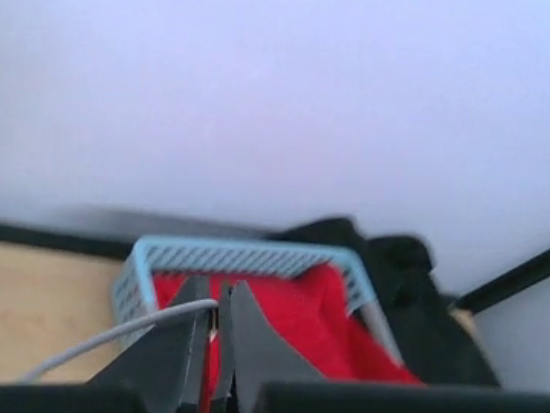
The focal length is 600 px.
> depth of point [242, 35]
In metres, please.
0.445m
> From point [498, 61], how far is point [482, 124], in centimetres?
8.9cm
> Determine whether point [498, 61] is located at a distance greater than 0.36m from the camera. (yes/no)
yes
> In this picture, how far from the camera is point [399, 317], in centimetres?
72.4cm
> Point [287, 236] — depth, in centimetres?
70.1cm
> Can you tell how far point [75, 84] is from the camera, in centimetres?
43.9cm
